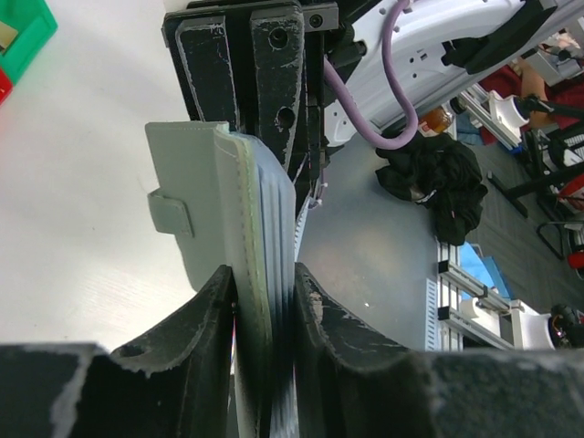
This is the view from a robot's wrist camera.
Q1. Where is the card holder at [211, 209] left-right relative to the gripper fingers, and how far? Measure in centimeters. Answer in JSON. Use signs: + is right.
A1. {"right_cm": -2.0}

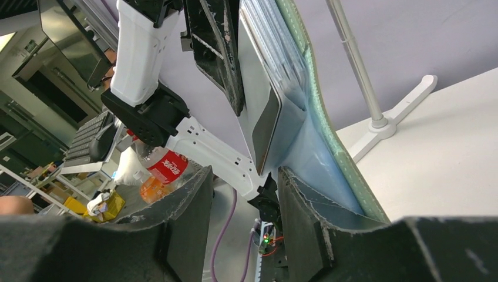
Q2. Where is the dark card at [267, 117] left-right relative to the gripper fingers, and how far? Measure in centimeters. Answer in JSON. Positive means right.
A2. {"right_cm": 1.1}

